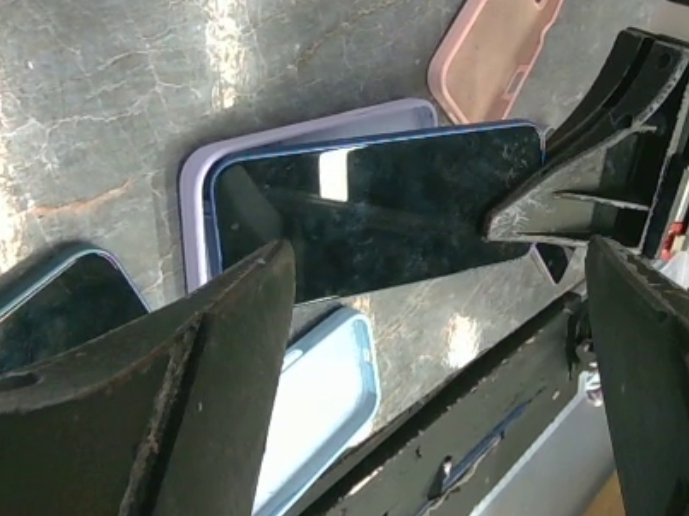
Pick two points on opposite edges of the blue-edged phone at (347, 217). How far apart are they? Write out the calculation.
Real size ≈ 12.7 cm
Endpoints: (208, 236), (501, 197)
Size in pixels = √((501 - 208)² + (236 - 197)²) = 296 px
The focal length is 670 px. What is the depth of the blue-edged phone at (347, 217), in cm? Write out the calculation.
Depth = focal length × real size / size in pixels = 670 × 12.7 / 296 = 28.7 cm
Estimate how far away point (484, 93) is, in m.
0.413
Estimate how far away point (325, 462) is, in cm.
34.5
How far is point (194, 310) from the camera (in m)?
0.098
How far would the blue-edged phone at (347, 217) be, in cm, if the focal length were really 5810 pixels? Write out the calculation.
Depth = focal length × real size / size in pixels = 5810 × 12.7 / 296 = 249.3 cm
